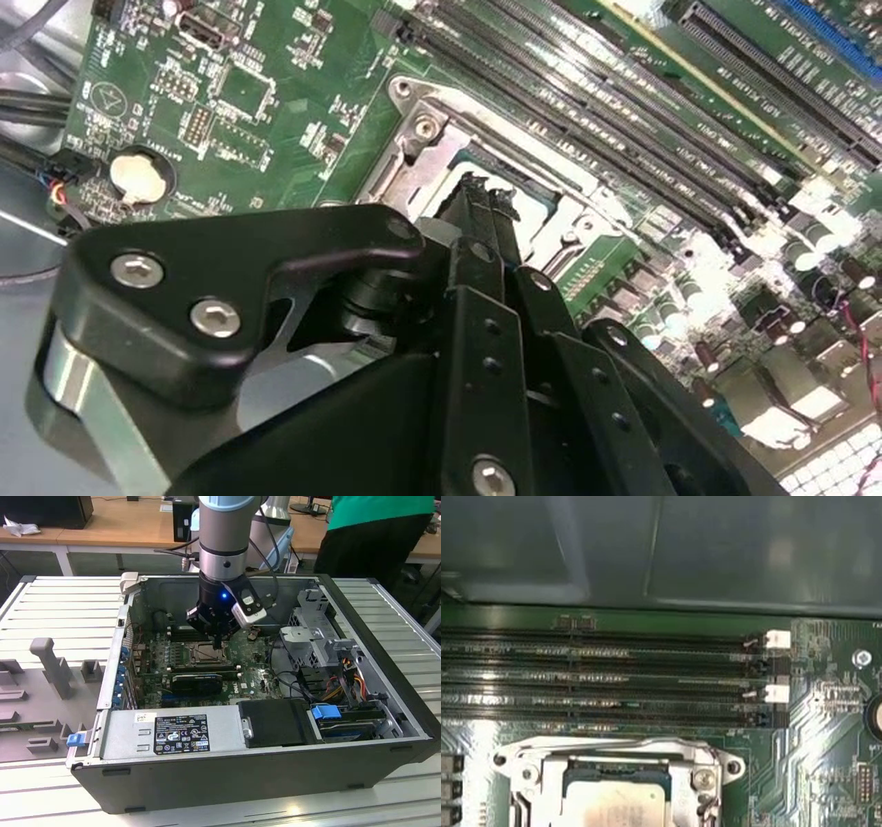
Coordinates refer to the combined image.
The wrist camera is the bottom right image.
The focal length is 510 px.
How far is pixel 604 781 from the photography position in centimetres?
19.2

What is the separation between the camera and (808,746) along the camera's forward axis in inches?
8.19

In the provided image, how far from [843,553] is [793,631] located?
65mm

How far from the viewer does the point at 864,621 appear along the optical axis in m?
0.218

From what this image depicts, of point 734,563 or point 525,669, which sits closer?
point 734,563

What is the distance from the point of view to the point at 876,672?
215mm

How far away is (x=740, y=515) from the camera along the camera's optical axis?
0.424ft

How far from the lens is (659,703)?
20.4cm

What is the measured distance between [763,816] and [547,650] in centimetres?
11.0

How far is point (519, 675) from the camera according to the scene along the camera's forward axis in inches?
7.92

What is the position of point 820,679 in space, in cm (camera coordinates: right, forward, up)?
(6.5, 21.2, -0.8)

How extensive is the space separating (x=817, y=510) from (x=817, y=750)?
0.370ft

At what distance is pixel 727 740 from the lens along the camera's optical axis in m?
0.206

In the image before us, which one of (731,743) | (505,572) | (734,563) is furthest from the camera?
(731,743)

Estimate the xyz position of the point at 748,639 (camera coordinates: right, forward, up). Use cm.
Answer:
(3.4, 20.7, 0.8)

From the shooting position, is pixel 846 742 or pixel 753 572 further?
pixel 846 742

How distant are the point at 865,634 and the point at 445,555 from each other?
165 mm
